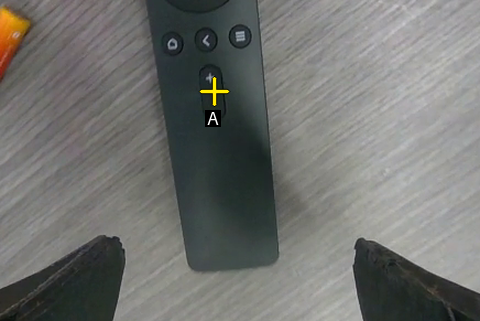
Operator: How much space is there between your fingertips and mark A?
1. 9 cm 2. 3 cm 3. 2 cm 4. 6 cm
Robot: 4
